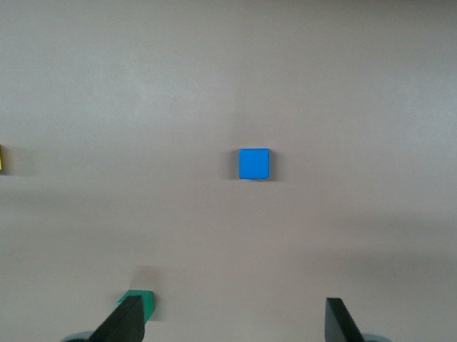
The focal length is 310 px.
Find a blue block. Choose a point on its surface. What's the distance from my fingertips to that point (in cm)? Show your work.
Where the fingertips would meet: pixel (237, 305), depth: about 16.4 cm
Blue block: pixel (253, 160), depth: about 51.6 cm
Forward = object depth - fingertip depth = 51.6 - 16.4 = 35.2 cm
Right of the fingertips: about 0.3 cm
Down from the fingertips: about -11.4 cm
Straight-line distance = sqrt(forward^2 + right^2 + down^2) = sqrt(35.2^2 + 0.3^2 + (-11.4)^2) = 37.0 cm
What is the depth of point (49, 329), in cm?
64.3
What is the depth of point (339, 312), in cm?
13.0
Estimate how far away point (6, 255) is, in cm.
61.6
